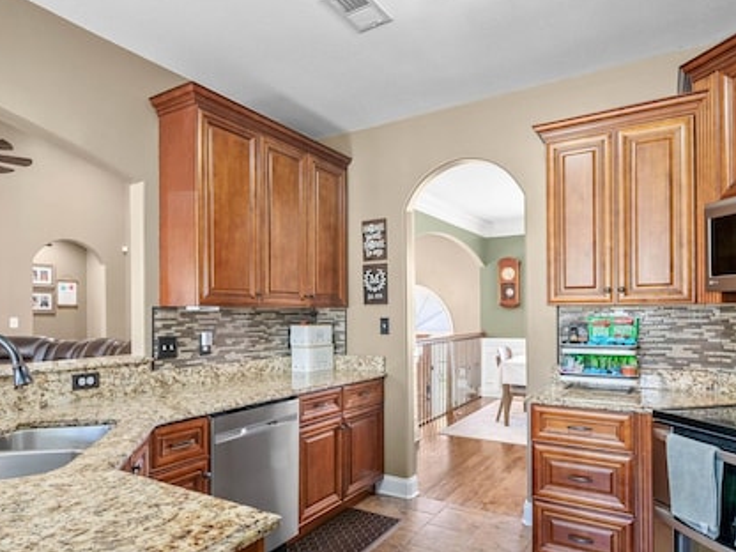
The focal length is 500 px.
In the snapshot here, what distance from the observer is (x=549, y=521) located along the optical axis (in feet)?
7.67

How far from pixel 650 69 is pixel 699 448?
2.03 m

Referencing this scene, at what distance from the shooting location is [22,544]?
0.83 meters

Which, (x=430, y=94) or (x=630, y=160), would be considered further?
(x=430, y=94)

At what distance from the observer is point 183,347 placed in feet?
9.37

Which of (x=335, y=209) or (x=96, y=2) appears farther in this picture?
(x=335, y=209)

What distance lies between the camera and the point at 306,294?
331cm

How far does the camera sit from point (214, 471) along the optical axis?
7.32 feet

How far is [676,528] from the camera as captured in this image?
6.30 feet

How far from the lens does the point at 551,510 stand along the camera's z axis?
7.67 ft

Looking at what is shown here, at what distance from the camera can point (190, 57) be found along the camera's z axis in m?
2.77

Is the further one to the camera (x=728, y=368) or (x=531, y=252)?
(x=531, y=252)

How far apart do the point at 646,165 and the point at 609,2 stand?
75 centimetres

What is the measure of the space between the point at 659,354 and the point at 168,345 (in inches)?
105

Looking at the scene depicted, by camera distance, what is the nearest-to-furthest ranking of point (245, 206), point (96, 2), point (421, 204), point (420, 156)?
point (96, 2), point (245, 206), point (420, 156), point (421, 204)

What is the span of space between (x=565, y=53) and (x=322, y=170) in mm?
1631

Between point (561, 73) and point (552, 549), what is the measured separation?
256cm

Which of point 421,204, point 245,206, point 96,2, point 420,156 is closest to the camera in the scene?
point 96,2

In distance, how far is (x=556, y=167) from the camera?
2.70 m

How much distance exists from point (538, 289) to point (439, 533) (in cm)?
154

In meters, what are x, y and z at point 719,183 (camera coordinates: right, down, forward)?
(1.54, -0.40, 2.23)

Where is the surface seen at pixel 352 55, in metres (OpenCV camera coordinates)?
(-0.08, -1.17, 2.77)

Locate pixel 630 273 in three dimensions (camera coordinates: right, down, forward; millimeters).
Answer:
(1289, -8, 2466)
